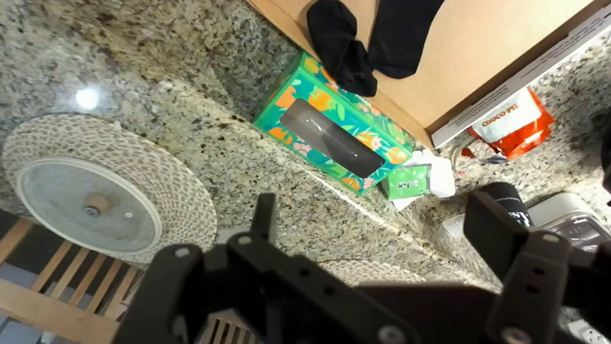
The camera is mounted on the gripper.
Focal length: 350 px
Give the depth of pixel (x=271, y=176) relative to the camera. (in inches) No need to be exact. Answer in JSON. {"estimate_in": 22}
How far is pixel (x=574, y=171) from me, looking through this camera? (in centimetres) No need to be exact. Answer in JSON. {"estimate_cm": 65}
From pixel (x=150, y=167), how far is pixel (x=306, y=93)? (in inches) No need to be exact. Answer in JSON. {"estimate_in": 11}
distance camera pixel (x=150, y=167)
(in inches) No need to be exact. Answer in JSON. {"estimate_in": 23}
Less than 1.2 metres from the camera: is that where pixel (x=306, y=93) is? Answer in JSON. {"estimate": true}
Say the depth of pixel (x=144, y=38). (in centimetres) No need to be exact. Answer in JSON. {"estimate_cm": 51}
